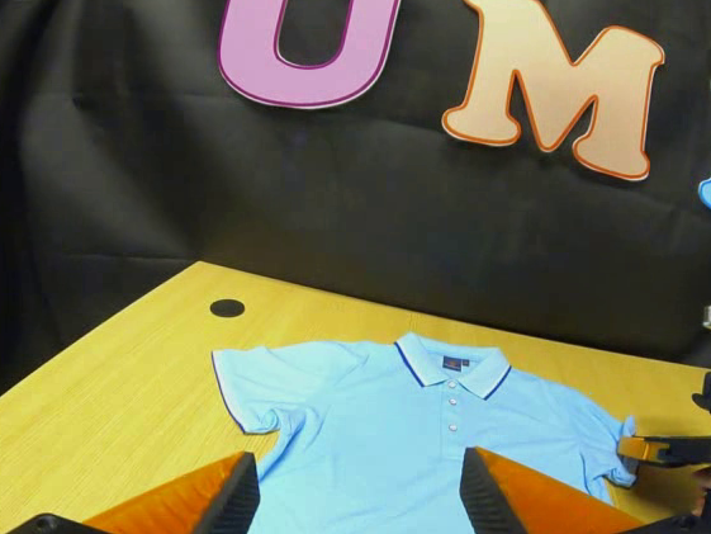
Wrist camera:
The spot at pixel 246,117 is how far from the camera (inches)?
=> 22.5 in
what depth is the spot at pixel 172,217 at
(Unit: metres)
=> 0.656 m
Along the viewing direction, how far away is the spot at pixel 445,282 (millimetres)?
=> 623 mm
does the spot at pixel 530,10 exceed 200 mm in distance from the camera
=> Yes
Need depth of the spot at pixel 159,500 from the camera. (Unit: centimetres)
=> 9.6 cm
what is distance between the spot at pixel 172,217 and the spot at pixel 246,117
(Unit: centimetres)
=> 23.7 cm
